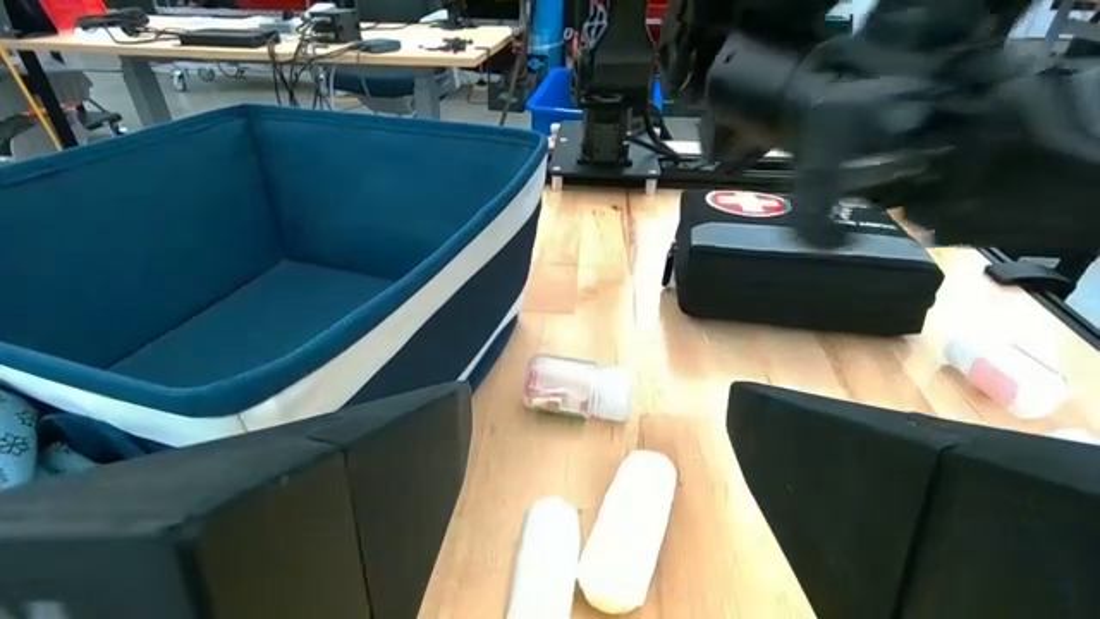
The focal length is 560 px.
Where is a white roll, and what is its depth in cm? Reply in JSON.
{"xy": [621, 552], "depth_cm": 24.3}
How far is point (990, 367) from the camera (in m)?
0.349
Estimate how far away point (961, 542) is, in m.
0.057
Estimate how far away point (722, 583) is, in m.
0.251
